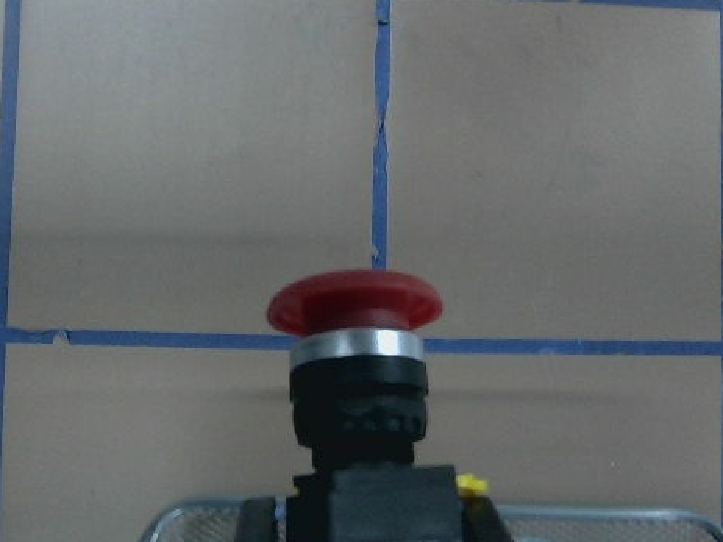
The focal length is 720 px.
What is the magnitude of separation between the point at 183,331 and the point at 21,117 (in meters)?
0.171

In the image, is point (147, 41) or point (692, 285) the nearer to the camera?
point (147, 41)

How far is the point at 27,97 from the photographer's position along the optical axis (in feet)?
1.472

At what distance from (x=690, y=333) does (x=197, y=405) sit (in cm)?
32.8

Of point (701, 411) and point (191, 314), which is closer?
point (191, 314)

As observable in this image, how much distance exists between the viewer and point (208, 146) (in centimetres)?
46.1

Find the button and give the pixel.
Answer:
(356, 352)

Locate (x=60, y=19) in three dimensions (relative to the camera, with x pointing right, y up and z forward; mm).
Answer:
(-194, 162, 454)

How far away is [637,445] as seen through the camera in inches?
19.08

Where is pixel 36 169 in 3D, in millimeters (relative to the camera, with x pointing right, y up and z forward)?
(-206, 64, 447)

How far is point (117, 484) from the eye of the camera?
1.449 ft

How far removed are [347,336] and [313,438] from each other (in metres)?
0.024

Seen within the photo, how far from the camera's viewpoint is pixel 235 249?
1.507 ft

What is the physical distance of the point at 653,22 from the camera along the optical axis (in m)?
0.504

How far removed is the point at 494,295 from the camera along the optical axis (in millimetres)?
479

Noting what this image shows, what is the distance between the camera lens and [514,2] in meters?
0.493

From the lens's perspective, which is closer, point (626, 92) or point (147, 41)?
point (147, 41)

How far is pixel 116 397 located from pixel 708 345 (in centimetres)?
38.9
